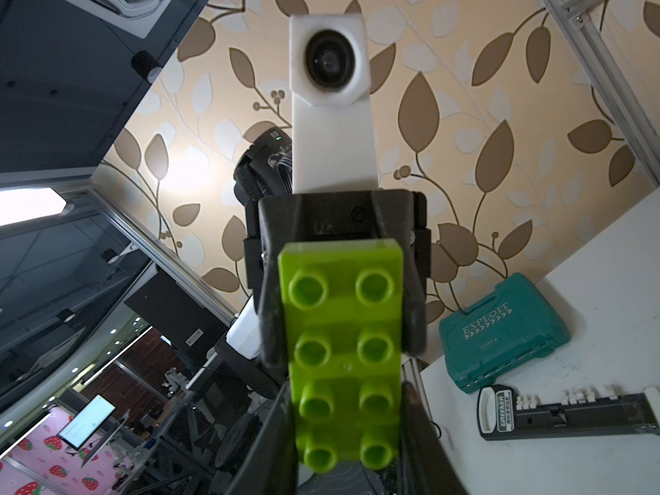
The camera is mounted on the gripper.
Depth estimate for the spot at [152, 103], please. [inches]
29.0 in.
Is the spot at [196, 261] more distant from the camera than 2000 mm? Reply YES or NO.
NO.
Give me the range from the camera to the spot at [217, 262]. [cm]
84.9 cm.
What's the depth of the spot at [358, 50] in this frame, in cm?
13.7 cm.
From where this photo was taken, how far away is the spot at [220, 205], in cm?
78.8 cm.
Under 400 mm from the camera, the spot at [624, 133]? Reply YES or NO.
NO.
